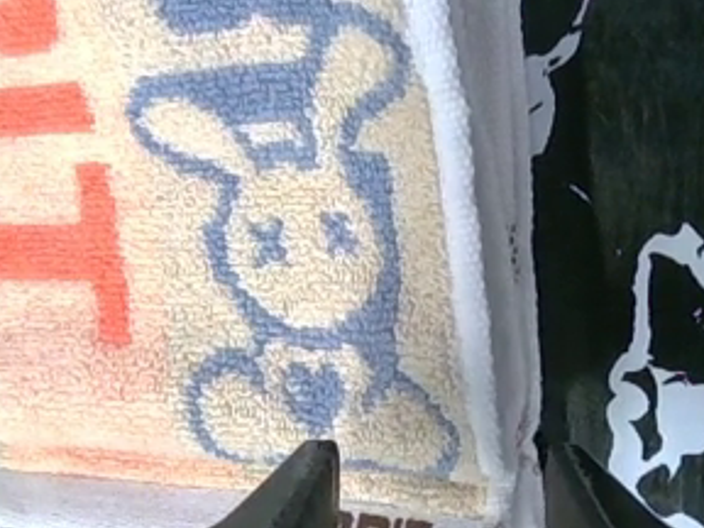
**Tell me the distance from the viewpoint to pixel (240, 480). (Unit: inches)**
7.2

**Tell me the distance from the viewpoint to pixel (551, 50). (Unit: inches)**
6.4

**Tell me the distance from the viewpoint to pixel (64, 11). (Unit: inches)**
6.7

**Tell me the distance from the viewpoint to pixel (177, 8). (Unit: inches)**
6.2

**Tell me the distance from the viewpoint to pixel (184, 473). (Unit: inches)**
7.4

